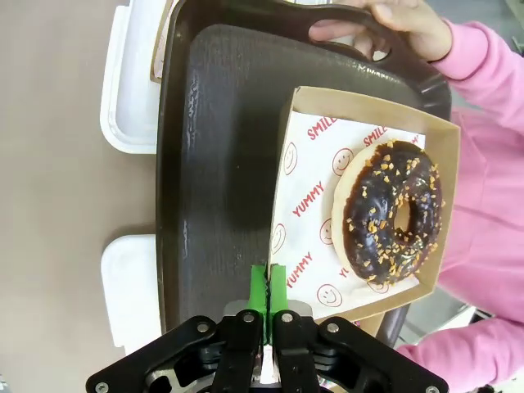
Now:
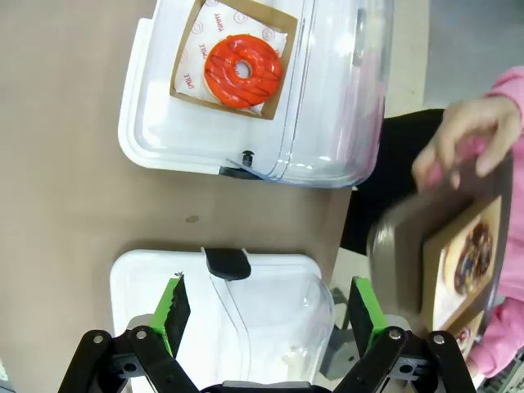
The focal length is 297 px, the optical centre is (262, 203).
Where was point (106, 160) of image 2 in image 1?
[87, 149]
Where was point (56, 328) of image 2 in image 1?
[48, 326]
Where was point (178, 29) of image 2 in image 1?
[153, 15]
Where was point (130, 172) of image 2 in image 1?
[112, 159]
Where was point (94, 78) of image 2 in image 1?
[71, 67]
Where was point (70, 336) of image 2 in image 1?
[63, 332]
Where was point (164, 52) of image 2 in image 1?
[141, 39]
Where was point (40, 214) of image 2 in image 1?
[24, 211]
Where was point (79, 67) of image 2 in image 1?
[56, 58]
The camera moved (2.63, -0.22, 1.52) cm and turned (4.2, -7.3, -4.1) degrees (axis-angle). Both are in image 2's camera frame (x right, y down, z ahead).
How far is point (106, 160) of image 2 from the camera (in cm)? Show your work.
Match in image 1: (87, 149)
Lens distortion: too large to triangulate
Depth ≈ 33.5 cm
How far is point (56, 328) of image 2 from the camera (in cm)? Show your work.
Match in image 1: (48, 326)
Lens distortion: too large to triangulate
Depth ≈ 35.5 cm
